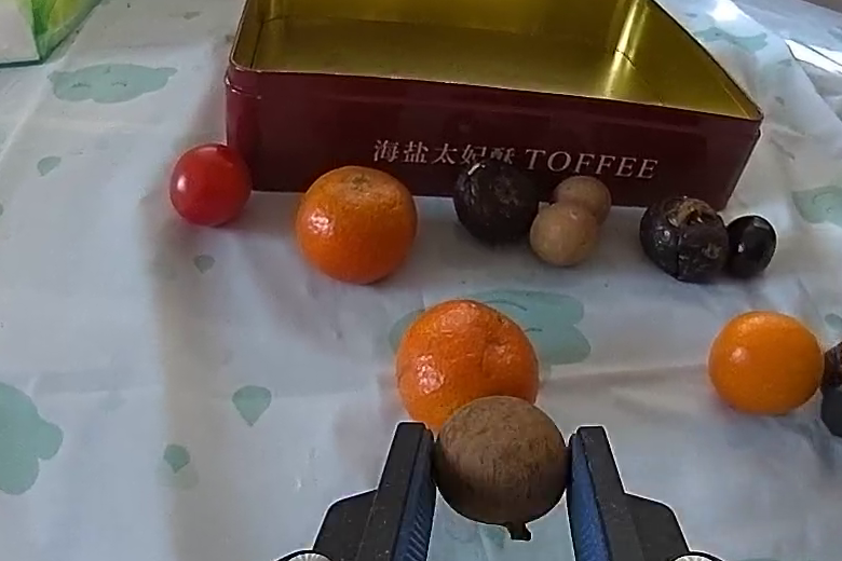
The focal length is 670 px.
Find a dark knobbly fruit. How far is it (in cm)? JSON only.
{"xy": [683, 234], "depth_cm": 25.5}
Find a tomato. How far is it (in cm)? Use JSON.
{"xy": [209, 180], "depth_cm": 21.8}
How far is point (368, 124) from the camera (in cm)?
24.3
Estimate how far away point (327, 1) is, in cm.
37.1
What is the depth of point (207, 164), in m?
0.22
